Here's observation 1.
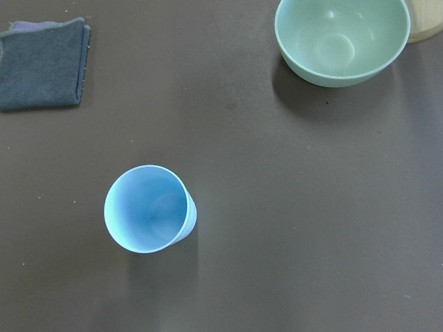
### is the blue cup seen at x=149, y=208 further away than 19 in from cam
Nope

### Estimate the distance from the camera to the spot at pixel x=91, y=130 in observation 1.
15.7 in

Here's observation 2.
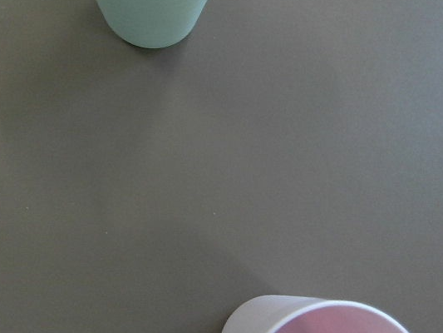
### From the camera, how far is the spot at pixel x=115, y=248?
8.1 in

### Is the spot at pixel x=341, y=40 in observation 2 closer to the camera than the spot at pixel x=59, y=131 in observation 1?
Yep

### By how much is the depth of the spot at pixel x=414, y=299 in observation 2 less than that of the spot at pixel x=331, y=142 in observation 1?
4.7 in

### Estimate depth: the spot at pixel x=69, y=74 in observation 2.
8.6 in

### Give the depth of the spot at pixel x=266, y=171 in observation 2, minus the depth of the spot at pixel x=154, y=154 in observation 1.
-5.8 in

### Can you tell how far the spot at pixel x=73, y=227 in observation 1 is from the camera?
14.5 in

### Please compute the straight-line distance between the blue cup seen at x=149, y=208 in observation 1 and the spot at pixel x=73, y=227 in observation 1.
3.7 in

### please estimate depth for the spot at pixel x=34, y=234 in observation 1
14.7 in

